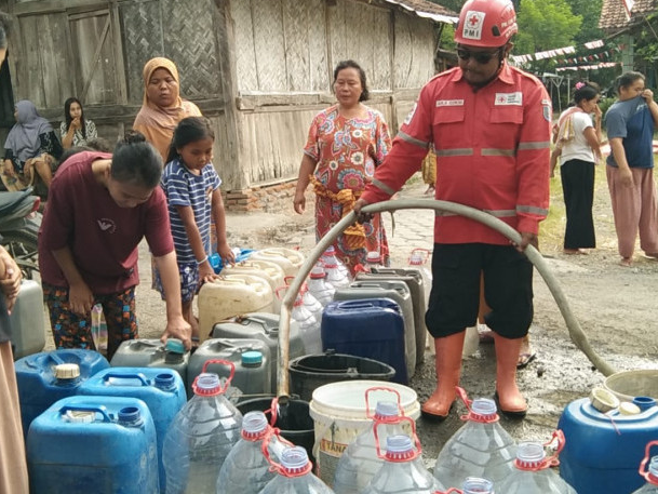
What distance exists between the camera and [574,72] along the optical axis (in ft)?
128

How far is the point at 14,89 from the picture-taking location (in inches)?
493

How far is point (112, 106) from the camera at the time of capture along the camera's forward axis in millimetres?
11699

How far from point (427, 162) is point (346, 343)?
737cm

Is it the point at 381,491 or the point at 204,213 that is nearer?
the point at 381,491

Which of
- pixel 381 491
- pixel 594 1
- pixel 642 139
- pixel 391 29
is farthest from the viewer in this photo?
pixel 594 1

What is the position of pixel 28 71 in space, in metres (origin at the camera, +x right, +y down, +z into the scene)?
(-5.12, -2.99, 12.39)

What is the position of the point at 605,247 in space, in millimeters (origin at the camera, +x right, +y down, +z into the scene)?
(3521, 0, 9164)

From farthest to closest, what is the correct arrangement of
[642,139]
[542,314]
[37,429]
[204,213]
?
[642,139], [542,314], [204,213], [37,429]

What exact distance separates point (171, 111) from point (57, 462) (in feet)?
11.4

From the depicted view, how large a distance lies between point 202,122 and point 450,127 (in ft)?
5.29

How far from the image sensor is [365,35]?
1519 cm

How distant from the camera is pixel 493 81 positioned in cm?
370

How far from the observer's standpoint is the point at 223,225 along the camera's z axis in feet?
16.8

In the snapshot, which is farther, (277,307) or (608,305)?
(608,305)

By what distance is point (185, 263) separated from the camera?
15.5 feet

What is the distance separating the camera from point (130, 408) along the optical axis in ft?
8.57

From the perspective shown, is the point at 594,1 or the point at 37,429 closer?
the point at 37,429

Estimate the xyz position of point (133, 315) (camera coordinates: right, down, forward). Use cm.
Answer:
(-105, 37, 390)

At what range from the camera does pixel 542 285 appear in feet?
22.8

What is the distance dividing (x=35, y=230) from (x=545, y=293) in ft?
15.7

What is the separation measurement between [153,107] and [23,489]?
3596 mm

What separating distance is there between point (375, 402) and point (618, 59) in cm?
3241
